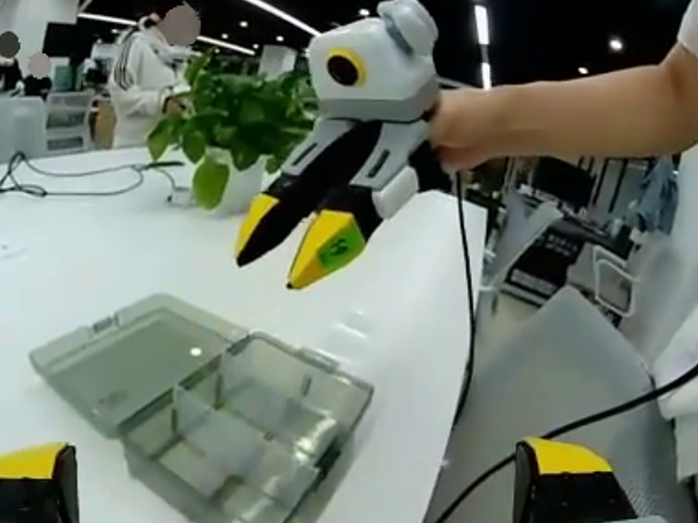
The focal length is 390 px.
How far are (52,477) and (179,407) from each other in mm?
186

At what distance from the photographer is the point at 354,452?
0.284m

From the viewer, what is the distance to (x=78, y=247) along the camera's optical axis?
451 mm

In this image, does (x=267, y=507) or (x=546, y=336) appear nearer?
(x=267, y=507)

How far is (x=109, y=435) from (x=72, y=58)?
3.903 m

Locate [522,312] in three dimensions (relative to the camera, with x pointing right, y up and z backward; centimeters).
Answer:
(125.9, -34.7, -259.0)

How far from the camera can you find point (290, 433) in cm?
28.2

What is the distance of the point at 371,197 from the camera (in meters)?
0.216

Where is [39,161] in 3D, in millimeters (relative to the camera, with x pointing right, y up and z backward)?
(-855, 301, -810)

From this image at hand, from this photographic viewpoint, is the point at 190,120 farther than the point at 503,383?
Yes

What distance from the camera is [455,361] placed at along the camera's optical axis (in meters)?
0.451

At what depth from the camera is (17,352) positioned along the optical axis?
246 millimetres

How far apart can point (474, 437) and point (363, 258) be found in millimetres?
424

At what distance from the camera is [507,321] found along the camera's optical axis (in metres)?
2.379

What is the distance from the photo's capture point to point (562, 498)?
0.219 feet

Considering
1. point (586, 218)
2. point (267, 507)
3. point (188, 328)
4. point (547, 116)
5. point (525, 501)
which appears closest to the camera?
point (525, 501)

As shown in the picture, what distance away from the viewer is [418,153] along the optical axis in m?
0.237

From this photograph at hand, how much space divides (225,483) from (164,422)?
60mm

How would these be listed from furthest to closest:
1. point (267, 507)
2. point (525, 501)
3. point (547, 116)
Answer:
point (547, 116) → point (267, 507) → point (525, 501)

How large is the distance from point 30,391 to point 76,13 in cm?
600.0

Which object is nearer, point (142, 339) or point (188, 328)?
point (142, 339)

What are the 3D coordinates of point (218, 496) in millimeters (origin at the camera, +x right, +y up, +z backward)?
(-80, -153, -208)

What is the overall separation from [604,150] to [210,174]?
60.7 centimetres
